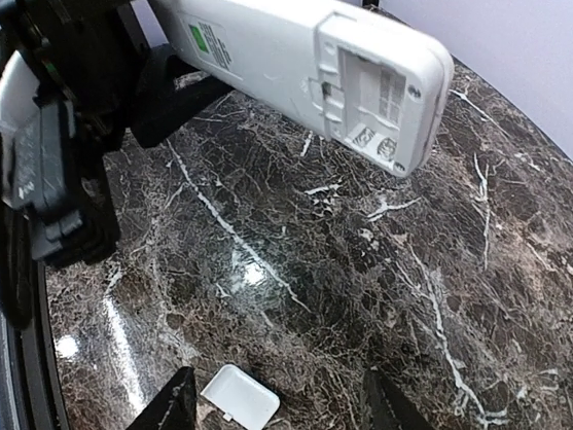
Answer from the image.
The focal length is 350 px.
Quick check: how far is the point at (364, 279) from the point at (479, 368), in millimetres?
Around 140 mm.
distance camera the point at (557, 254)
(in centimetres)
Around 32.7 cm.
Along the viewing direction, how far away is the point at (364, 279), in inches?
Around 12.6 in.
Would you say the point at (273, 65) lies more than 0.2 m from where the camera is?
No.
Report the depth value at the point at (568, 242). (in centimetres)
Around 33.6 cm.
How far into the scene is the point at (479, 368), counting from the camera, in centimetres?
Around 26.5 cm.
